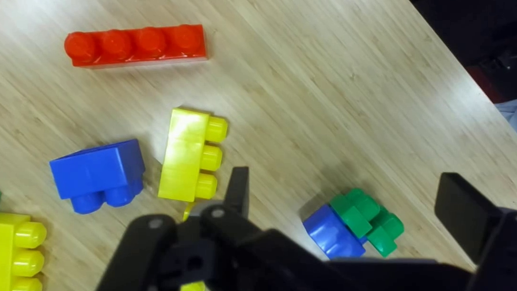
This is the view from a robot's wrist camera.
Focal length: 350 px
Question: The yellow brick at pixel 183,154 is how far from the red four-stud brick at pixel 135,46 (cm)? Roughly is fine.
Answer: 11 centimetres.

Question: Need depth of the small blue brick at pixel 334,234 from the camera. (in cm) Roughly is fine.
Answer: 36 centimetres.

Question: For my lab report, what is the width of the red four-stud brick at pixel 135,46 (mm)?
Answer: 34 millimetres.

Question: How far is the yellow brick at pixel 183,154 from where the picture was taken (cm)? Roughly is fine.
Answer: 36 centimetres.

